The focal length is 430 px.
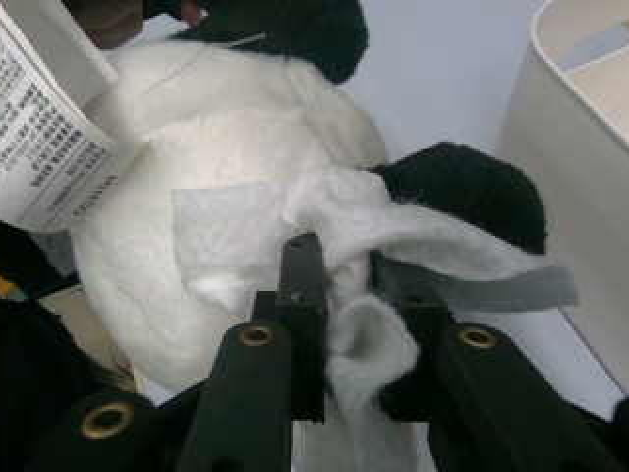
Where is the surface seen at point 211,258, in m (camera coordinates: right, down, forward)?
(-0.029, 0.006, 0.117)

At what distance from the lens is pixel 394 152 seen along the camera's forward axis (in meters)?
0.373

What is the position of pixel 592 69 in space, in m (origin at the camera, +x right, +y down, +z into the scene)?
(0.177, -0.106, 0.277)

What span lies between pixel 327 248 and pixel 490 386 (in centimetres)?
4.9

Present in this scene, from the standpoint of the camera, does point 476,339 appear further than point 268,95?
No

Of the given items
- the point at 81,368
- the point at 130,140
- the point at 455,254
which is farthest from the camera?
the point at 81,368

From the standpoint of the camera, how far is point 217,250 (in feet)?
0.382

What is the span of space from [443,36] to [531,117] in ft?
0.802

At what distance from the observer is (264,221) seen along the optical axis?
0.117m

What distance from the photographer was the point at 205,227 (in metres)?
0.119

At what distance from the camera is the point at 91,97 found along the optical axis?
153 millimetres

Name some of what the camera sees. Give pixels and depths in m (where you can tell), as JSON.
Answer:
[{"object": "white wipe", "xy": [374, 231], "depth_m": 0.095}, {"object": "black ear", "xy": [462, 185]}, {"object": "printed paper tag", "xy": [30, 138], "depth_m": 0.132}]

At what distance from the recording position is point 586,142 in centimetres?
19.7

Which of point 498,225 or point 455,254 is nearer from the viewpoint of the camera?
point 455,254

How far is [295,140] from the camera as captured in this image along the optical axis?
0.479 feet

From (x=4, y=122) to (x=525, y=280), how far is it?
0.160 m

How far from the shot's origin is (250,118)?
147 millimetres

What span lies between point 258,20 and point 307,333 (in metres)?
0.148
